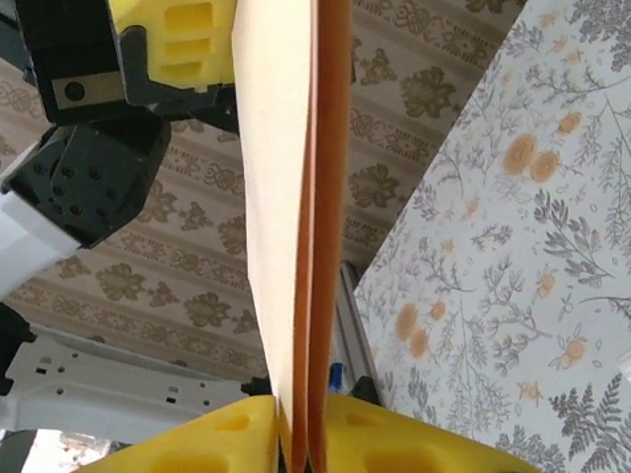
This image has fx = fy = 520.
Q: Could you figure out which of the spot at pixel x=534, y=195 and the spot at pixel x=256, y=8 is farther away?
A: The spot at pixel x=534, y=195 is further.
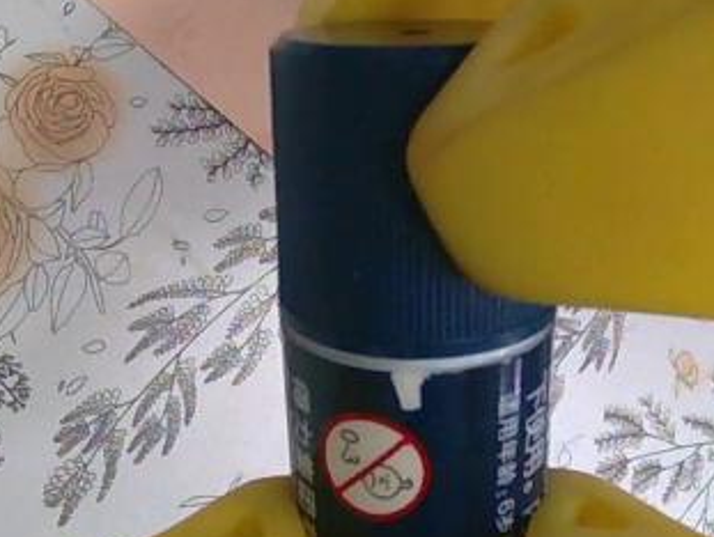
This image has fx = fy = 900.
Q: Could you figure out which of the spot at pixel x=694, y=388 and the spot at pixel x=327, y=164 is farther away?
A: The spot at pixel x=694, y=388 is further.
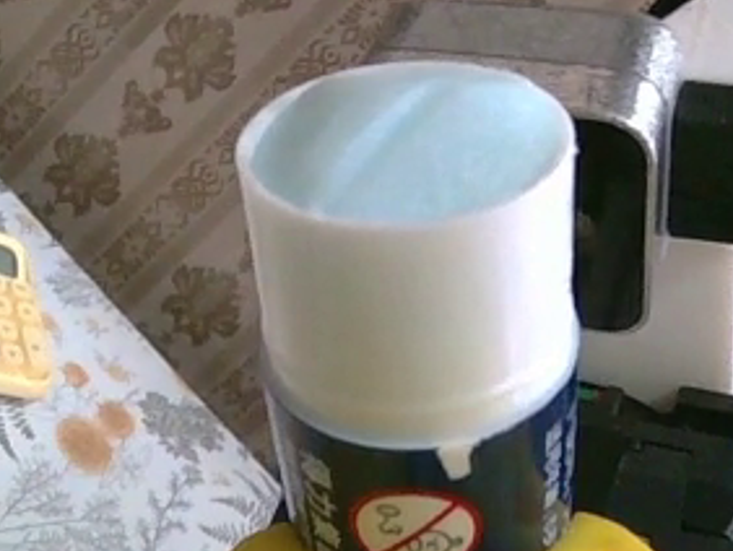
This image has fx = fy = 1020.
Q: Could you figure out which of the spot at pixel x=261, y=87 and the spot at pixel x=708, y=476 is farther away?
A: The spot at pixel x=261, y=87 is further.
